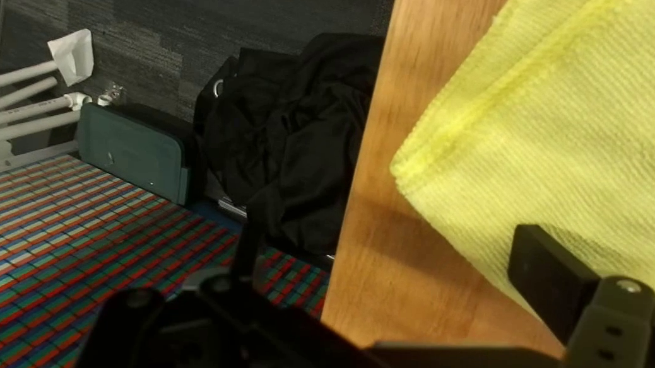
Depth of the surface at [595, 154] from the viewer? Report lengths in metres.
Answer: 0.148
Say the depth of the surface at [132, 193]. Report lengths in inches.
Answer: 54.8
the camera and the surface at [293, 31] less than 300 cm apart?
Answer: yes
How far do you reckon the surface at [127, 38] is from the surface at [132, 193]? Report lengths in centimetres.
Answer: 54.0
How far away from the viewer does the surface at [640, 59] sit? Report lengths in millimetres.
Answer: 135
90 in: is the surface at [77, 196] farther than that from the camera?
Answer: no
